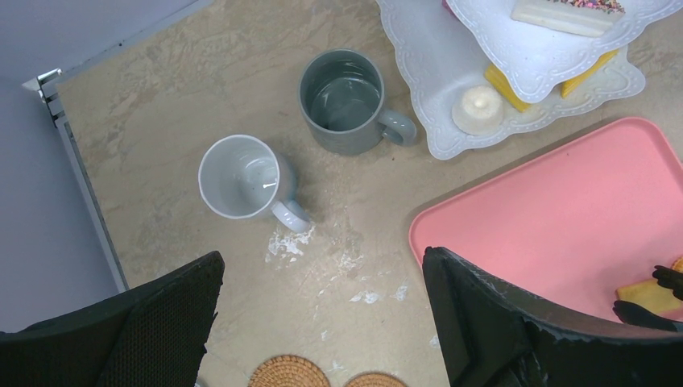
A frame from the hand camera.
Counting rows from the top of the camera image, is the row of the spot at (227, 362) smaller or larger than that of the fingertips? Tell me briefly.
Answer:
The row number is larger for the spot at (227, 362).
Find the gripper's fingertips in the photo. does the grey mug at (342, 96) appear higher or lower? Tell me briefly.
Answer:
The grey mug at (342, 96) is higher in the photo.
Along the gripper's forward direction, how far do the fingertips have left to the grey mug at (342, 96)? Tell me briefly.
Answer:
Approximately 291 mm.
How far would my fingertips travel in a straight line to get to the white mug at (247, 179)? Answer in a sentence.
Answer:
The gap is 314 mm.
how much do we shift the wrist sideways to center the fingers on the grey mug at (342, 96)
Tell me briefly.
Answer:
3 mm right.
